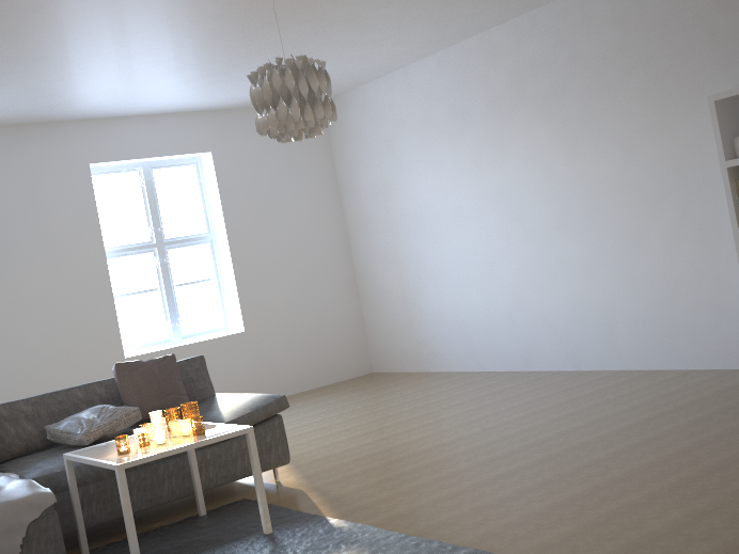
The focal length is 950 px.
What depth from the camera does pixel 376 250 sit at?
30.4 ft

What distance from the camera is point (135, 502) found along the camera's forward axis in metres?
4.84

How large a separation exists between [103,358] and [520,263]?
3596 mm

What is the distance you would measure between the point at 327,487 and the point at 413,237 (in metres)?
4.04

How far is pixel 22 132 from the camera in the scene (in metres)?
7.74

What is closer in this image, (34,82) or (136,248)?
(34,82)

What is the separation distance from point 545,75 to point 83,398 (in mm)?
4149

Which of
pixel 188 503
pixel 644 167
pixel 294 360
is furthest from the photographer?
pixel 294 360

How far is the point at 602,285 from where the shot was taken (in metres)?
7.17

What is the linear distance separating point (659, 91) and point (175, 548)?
4364 mm

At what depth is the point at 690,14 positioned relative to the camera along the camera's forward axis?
6240mm

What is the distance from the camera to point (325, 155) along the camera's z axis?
954 cm

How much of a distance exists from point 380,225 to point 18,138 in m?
3.42

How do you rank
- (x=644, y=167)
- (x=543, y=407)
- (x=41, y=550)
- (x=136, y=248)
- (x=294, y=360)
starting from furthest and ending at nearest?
(x=294, y=360), (x=136, y=248), (x=644, y=167), (x=543, y=407), (x=41, y=550)

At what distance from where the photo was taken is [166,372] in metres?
5.73

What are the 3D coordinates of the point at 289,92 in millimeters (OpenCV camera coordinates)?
(-333, -773, 3934)

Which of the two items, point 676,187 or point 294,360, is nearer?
point 676,187

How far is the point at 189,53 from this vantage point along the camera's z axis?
6.49 meters

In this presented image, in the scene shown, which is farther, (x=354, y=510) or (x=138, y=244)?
(x=138, y=244)

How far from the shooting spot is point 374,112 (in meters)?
8.96

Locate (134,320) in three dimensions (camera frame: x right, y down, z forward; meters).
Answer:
(-2.12, 0.40, 8.44)

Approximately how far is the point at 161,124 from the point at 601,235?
4008mm

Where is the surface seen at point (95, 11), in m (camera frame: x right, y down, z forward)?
(-1.51, -1.47, 5.13)
